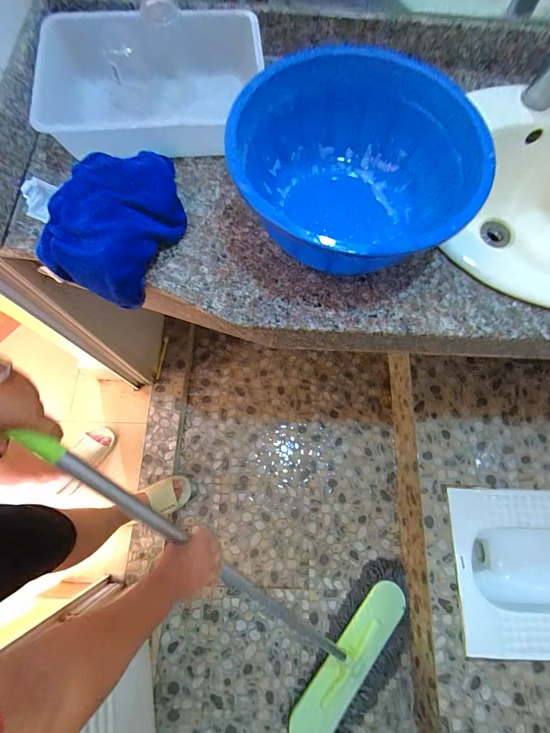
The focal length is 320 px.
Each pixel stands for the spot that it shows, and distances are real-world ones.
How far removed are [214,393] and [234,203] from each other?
72.7 centimetres

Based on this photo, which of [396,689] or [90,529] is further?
[396,689]

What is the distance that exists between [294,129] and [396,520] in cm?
105.5

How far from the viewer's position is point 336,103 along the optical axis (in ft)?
1.511

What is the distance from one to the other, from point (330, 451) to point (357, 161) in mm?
848

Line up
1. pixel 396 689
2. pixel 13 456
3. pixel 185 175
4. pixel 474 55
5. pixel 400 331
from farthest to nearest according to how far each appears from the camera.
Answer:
pixel 396 689, pixel 13 456, pixel 474 55, pixel 185 175, pixel 400 331

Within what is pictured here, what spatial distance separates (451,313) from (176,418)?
2.835 ft

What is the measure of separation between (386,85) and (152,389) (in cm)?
95.1

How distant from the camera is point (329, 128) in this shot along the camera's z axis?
0.481 metres

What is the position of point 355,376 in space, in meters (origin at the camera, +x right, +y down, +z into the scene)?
(0.291, 0.038, 1.150)

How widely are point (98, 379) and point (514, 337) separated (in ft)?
3.605

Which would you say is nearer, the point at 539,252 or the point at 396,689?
the point at 539,252

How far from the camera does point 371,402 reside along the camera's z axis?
3.702 ft

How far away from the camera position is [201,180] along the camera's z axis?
19.58 inches

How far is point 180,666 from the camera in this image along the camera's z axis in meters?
0.881

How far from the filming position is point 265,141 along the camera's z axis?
44.9cm

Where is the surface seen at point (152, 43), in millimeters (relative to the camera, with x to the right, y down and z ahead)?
(-182, -480, 494)

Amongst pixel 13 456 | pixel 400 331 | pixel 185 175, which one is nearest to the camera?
pixel 400 331

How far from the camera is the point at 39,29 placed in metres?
0.491

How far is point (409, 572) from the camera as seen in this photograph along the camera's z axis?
920 millimetres

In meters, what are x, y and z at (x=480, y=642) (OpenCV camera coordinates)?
(0.519, 0.698, 0.786)

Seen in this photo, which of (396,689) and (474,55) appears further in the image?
(396,689)

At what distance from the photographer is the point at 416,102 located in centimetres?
44.5
